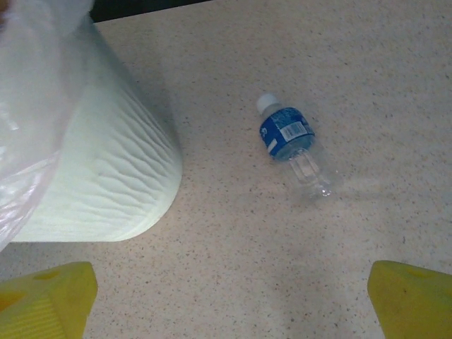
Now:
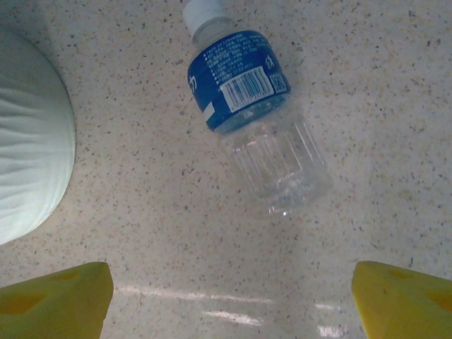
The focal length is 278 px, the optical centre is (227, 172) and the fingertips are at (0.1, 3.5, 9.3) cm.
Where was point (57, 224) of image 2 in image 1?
[162, 227]
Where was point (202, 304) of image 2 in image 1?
[263, 280]
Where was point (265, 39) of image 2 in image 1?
[299, 111]
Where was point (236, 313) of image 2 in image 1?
[289, 286]
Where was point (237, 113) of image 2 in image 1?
[289, 142]
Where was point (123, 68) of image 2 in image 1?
[215, 133]
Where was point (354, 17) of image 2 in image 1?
[345, 105]
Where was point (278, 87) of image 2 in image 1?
[309, 131]
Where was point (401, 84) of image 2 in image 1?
[376, 136]
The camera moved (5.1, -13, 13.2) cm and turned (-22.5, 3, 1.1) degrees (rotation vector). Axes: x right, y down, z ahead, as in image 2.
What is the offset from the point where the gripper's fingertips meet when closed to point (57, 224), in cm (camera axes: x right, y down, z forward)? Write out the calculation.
Same point in image 1: (162, 227)
Lens distortion: small
Corrected for the turn = (162, 227) rotated by (22.5, -3, -1.1) degrees = (146, 118)
Shift in y = 118 - 224 = -106 px
Pixels from centre = 118 - 172 = -54 px
Depth = (focal length × move down - pixels from centre × move ahead) / shift = (278 × (-13) - (-54) × 13.2) / (-106) = (-3614 - (-712.8)) / (-106) = -2901.2 / (-106) = 27.4 cm
Right of the camera ≈ -16.9 cm
Down from the camera ≈ 5.2 cm
Offset = (right, down, depth) - fingertips = (-16.9, 5.2, 27.4) - (0.1, 3.5, 9.3) = (-17.0, 1.7, 18.1) cm
Between the fingers? no
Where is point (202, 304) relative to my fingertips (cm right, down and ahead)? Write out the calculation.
Same point in image 1: (263, 280)
Lens distortion: small
Corrected for the turn = (263, 280) rotated by (22.5, -3, -1.1) degrees = (247, 165)
Shift in y = 165 - 304 = -139 px
Pixels from centre = 165 - 172 = -7 px
Depth = (focal length × move down - pixels from centre × move ahead) / shift = (278 × (-13) - (-7) × 13.2) / (-139) = (-3614 - (-92.4)) / (-139) = -3521.6 / (-139) = 25.3 cm
Right of the camera = (x - centre x) × depth / focal length = (202 - 227) × 25.3 / 278 = -2.3 cm
Down from the camera = (y - centre y) × depth / focal length = (304 - 172) × 25.3 / 278 = 12.0 cm
Offset = (right, down, depth) - fingertips = (-2.3, 12.0, 25.3) - (0.1, 3.5, 9.3) = (-2.4, 8.5, 16.0) cm
Between the fingers? no
